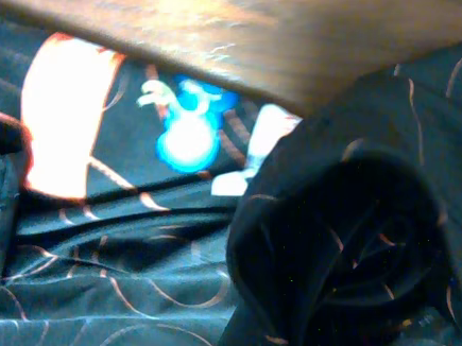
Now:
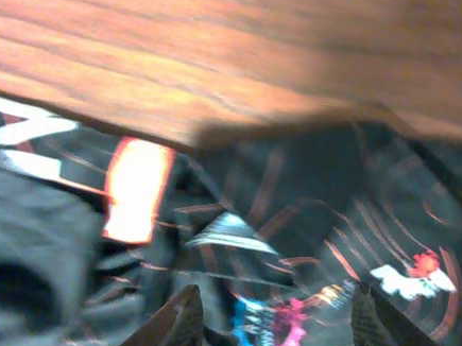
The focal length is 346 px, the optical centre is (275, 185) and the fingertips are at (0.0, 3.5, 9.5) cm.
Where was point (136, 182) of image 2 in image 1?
[67, 111]
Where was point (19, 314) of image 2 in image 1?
out of view
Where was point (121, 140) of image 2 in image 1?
[48, 38]
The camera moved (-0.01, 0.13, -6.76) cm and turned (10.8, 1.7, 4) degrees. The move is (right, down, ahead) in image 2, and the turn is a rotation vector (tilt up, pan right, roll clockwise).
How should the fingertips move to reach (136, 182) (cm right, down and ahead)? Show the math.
Match in image 1: (67, 111)
Lens distortion: small
With the camera's turn undone = (67, 111) rotated by (-10.8, -1.7, -4) degrees = (54, 191)
Parallax in x = 54 - 136 = -82 px
Pixels from centre = 54 - 275 = -221 px
Depth = (focal length * move right - pixels from centre * move ahead) / parallax = (346 * (-0.01) - (-221) * (-6.76)) / (-82) = (-3.46 - 1493.96) / (-82) = -1497.42 / (-82) = 18.3 cm
Right of the camera = (x - centre x) * depth / focal length = (136 - 275) * 18.3 / 346 = -7.4 cm
Down from the camera = (y - centre y) * depth / focal length = (182 - 185) * 18.3 / 346 = -0.2 cm
From the fingertips = (right, down, depth) - fingertips = (-7.4, -0.2, 18.3) - (0.0, 3.5, 9.5) = (-7.4, -3.7, 8.8) cm
Is that point where the fingertips would close? no
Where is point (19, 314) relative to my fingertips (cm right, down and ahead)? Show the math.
Match in image 1: out of view, so can't triangulate
Depth: about 17.0 cm
Right of the camera: about -12.7 cm
Down from the camera: about 6.5 cm
From the fingertips = (right, down, depth) - fingertips = (-12.7, 6.5, 17.0) - (0.0, 3.5, 9.5) = (-12.7, 3.0, 7.5) cm
Is that point where the fingertips would close? no
